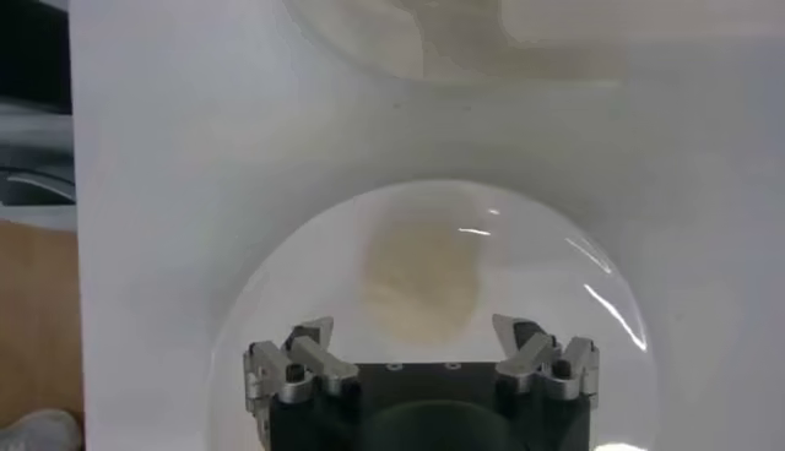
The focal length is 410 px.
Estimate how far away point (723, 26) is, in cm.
29.6
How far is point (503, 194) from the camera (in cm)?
27.6
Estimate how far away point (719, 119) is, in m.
0.301
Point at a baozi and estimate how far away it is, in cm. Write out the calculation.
Position in the image: (417, 276)
Endpoints: (421, 219), (421, 343)
Apparent span = 343 - 219 = 124 px
Real span ≈ 9.0 cm
Depth = focal length * real span / apparent span = 410 * 9.0 / 124 = 29.8 cm
